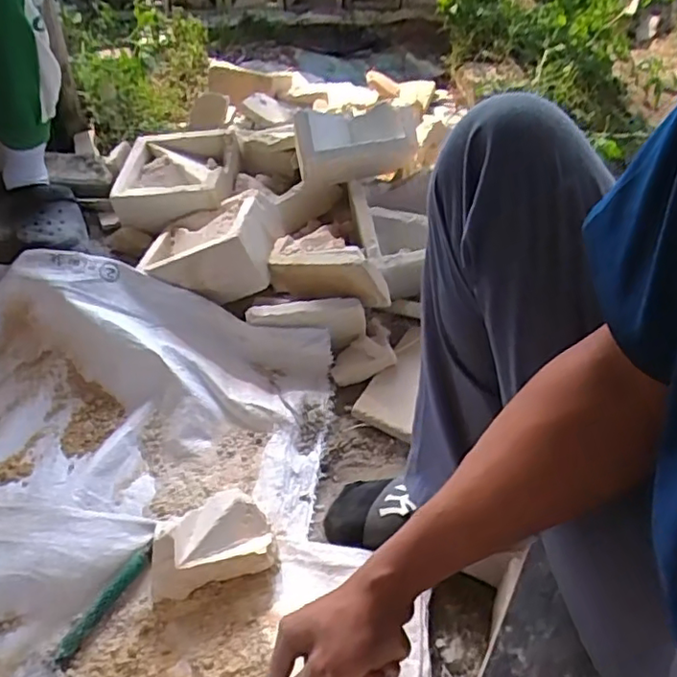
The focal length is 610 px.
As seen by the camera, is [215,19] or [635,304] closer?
[635,304]

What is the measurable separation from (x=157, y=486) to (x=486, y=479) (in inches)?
19.17

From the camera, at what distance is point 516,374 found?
0.52 metres

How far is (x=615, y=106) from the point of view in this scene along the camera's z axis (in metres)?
1.84

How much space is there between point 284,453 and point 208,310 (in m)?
0.27

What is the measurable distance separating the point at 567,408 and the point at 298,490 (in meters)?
0.44

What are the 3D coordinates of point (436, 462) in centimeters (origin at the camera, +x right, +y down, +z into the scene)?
(10.9, 13.8, 67.4)

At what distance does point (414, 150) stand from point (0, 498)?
0.87m

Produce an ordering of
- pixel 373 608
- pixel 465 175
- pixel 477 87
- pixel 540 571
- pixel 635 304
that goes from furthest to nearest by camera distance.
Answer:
pixel 477 87 > pixel 540 571 > pixel 465 175 > pixel 373 608 > pixel 635 304

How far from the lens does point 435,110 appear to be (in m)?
1.67

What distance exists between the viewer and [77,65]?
1321mm

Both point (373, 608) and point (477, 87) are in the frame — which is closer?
point (373, 608)

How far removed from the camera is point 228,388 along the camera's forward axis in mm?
870

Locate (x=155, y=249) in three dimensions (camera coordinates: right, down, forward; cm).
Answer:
(-30.7, -14.9, 102.2)

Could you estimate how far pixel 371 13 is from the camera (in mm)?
2421

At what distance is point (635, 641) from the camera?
42.8 cm

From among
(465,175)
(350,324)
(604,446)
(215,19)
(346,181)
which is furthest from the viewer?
(215,19)

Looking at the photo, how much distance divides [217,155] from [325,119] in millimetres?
265

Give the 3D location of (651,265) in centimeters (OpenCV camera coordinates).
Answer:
(17.5, -4.1, 34.0)

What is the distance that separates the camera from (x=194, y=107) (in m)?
1.51

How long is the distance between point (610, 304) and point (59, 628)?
0.64 meters

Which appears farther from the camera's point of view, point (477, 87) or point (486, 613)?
point (477, 87)

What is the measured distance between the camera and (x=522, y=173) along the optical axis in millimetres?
502
